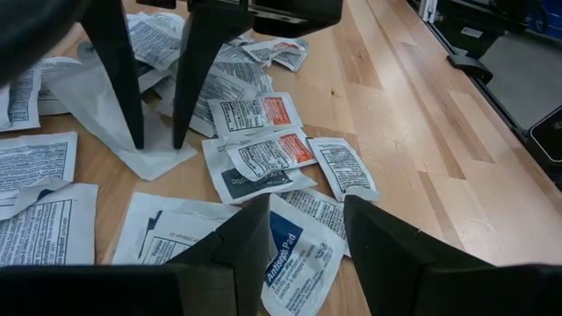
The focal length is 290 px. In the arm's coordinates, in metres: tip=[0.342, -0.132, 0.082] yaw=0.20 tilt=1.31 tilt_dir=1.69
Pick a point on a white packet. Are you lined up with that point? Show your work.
White packet: pixel (348, 175)
Where the gripper would land if lowered straight down: (285, 257)
Gap right in the picture ≈ 0.037 m
Gap up in the picture ≈ 0.059 m
Picture right, in the arm's axes = (cos(yaw), sin(yaw)) = (cos(0.20), sin(0.20)) = (0.980, 0.199)
Picture up, in the arm's axes = (-sin(yaw), cos(yaw)) = (-0.199, 0.980)
Move = gap right * picture right + gap up * picture up = 0.037 * (0.980, 0.199) + 0.059 * (-0.199, 0.980) = (0.025, 0.065) m
Goal = tip + move = (0.342, -0.132) + (0.025, 0.065) = (0.367, -0.067) m
Length of the move = sqrt(0.025^2 + 0.065^2) = 0.070 m
Lined up (within 0.02 m)? 0.070 >= 0.02, so no
